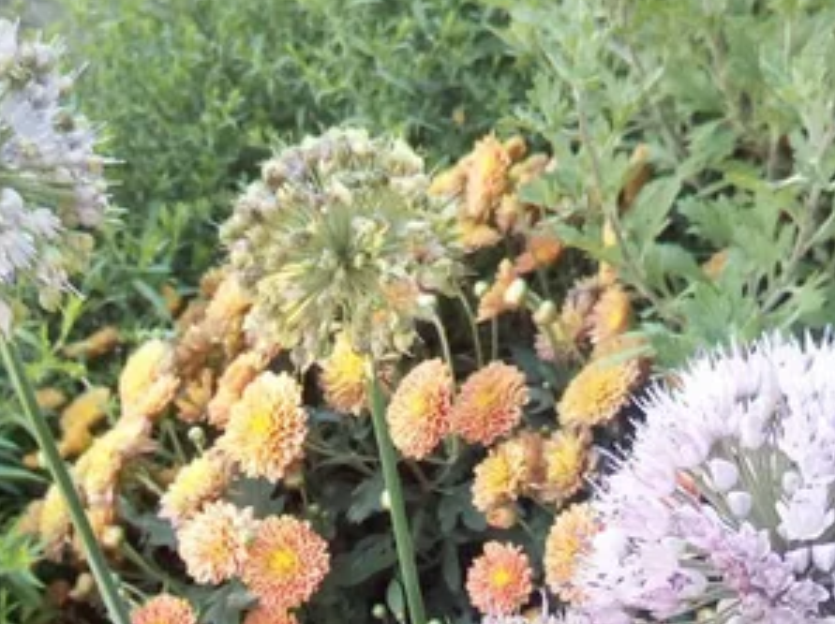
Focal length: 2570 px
Input: What would you say the width of the orange floret at column 268, row 425 is?
Options: 4.3 centimetres | 1.2 centimetres | 8.2 centimetres | 2.3 centimetres
Output: 2.3 centimetres
Input: Please determine how far apart the green stem at column 102, row 572 and the orange floret at column 268, row 425 are.
Options: 5.2 centimetres | 13.0 centimetres | 8.2 centimetres | 20.5 centimetres
Output: 13.0 centimetres
Input: Which of the orange flower cluster at column 316, row 456 or the green stem at column 102, row 572 is the shorter distance from the camera?
Options: the orange flower cluster | the green stem
Output: the green stem
